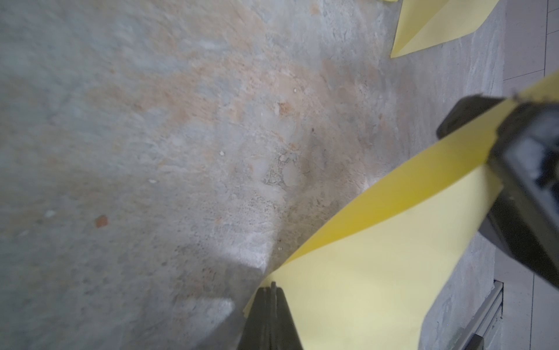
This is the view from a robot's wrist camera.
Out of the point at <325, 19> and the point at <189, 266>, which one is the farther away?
The point at <325, 19>
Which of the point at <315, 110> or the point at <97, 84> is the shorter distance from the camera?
The point at <97, 84>
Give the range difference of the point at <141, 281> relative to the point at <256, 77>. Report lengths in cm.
-2.2 cm
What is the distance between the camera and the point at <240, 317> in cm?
8.9 cm
